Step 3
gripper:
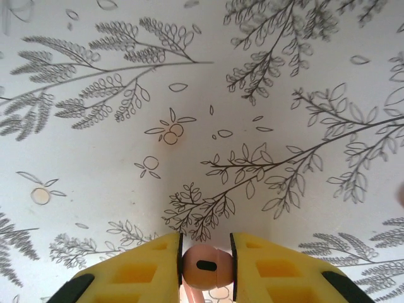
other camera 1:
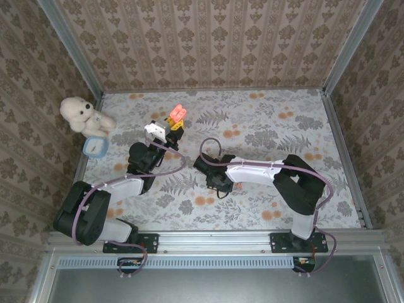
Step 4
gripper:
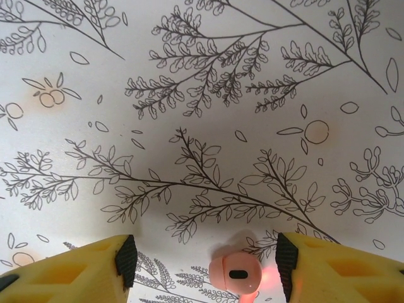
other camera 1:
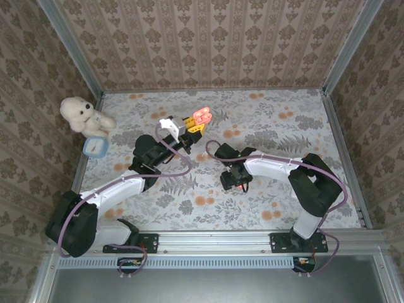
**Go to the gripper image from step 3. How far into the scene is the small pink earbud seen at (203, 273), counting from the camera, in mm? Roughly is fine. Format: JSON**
{"answer_mm": 89}

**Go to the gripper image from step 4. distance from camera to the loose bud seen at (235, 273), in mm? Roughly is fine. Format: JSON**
{"answer_mm": 96}

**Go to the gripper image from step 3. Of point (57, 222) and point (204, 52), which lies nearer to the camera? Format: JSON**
{"answer": "point (204, 52)"}

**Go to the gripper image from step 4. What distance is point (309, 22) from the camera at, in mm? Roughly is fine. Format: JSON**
{"answer_mm": 79}

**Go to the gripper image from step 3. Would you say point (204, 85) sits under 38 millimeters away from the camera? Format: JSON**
{"answer": false}

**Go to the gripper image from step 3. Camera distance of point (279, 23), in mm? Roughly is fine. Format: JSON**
{"answer_mm": 80}

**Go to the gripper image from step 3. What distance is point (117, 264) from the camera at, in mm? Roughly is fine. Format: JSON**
{"answer_mm": 68}

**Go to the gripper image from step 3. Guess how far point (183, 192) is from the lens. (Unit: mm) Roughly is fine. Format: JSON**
{"answer_mm": 97}

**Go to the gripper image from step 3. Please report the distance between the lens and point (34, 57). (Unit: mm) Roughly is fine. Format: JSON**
{"answer_mm": 91}

